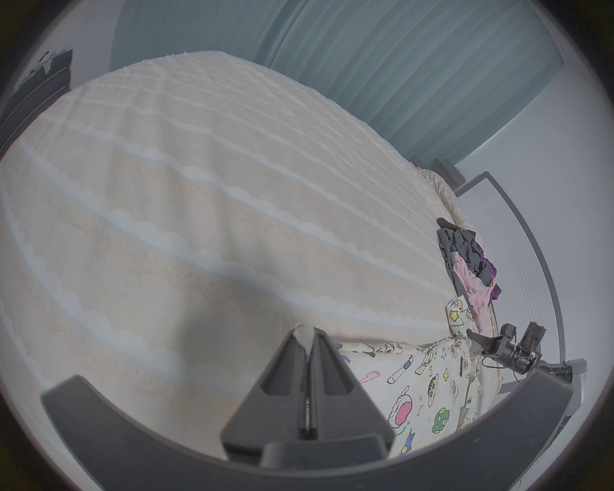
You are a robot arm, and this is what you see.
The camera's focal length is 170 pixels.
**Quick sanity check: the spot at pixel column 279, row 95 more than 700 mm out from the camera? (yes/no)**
No.

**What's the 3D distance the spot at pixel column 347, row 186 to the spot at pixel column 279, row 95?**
It comes to 381 mm.

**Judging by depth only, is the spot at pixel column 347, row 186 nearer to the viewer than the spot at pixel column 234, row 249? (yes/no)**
No.

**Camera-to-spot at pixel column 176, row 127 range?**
Estimated at 153 mm.

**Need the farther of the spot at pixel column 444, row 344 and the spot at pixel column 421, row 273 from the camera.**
It would be the spot at pixel column 421, row 273.

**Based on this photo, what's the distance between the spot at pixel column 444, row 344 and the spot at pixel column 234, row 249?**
Straight line: 336 mm.

